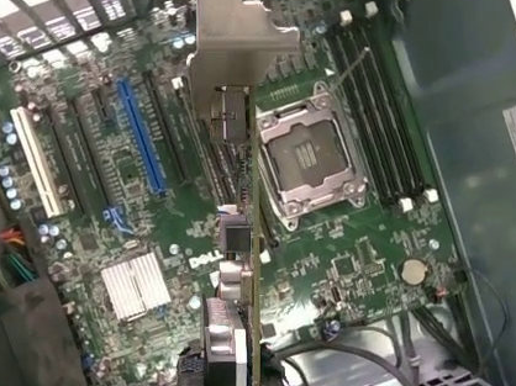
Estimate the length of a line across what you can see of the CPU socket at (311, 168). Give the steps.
Physical span ≈ 8.3 cm
Opposite edges: (289, 105), (325, 207)
Apparent span = sqrt((325 - 289)^2 + (207 - 105)^2) = 108 px
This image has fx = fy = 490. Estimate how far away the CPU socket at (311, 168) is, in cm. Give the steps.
Distance from the camera = focal length * physical span / apparent span = 490 * 8.3 / 108 = 37.7 cm
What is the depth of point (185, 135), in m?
0.376
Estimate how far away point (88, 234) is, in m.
0.380
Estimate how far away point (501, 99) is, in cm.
27.4
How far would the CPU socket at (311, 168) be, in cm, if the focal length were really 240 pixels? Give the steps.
Distance from the camera = focal length * physical span / apparent span = 240 * 8.3 / 108 = 18.4 cm
